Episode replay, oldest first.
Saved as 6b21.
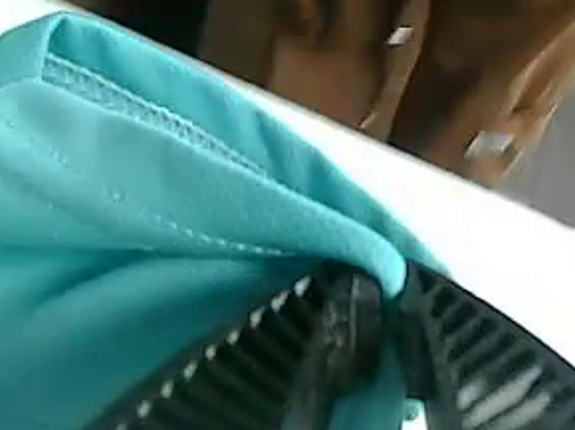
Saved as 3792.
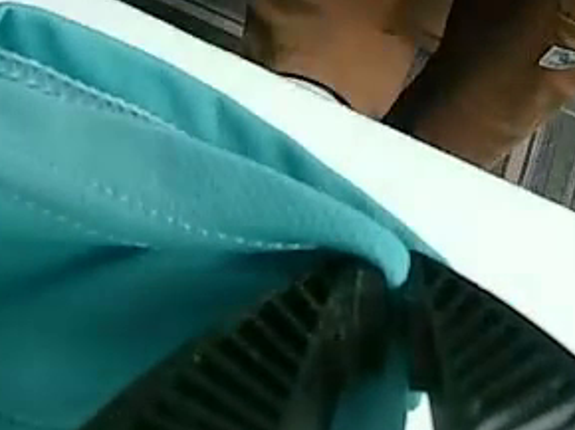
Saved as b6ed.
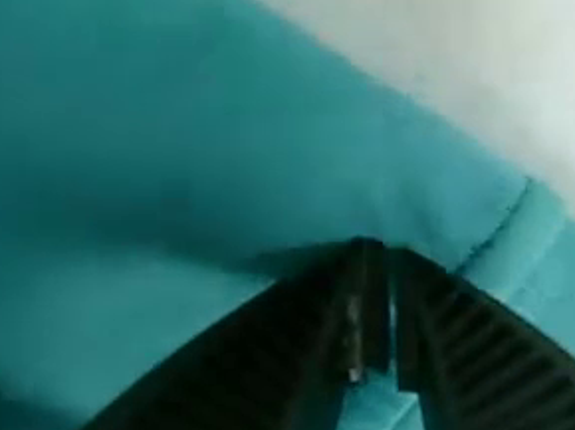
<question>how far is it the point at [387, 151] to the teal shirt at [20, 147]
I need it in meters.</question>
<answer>0.052 metres</answer>
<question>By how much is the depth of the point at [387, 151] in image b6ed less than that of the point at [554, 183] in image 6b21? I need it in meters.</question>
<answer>1.589 metres</answer>
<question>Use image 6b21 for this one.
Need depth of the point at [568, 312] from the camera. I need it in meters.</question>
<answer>0.491 metres</answer>
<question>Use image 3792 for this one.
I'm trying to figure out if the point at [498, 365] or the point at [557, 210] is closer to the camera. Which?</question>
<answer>the point at [498, 365]</answer>
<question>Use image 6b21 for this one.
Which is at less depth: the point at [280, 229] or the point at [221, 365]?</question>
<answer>the point at [221, 365]</answer>
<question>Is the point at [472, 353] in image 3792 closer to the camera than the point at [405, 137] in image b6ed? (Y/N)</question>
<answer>Y</answer>
